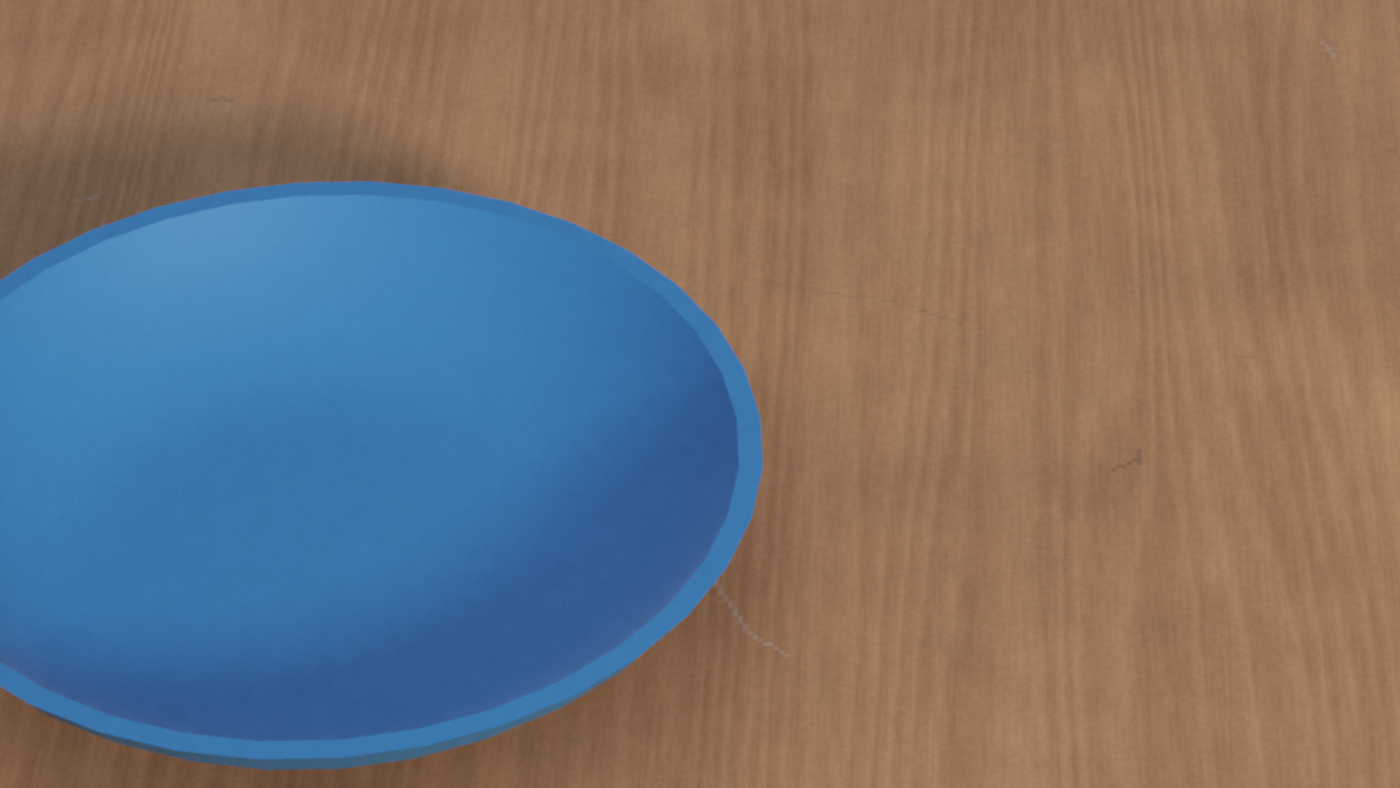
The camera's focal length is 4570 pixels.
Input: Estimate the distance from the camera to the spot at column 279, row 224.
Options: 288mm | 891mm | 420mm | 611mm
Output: 611mm
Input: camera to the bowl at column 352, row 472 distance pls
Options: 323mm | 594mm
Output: 594mm
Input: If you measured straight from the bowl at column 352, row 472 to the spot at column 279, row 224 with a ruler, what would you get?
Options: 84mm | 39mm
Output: 39mm
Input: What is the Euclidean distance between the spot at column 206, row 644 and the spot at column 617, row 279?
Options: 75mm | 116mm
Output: 75mm
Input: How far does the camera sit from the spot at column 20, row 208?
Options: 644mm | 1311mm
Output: 644mm
